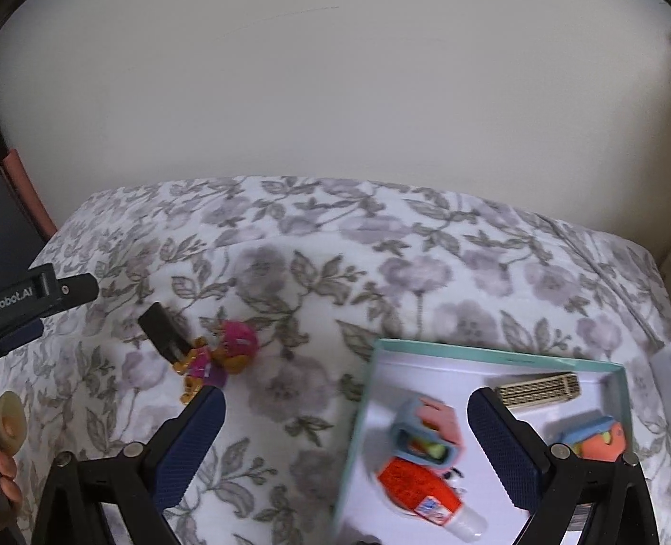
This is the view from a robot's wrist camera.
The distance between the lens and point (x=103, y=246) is 15.6 inches.
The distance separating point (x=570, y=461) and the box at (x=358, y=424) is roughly 5.3 inches.
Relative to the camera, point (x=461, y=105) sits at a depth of 11.6 inches.
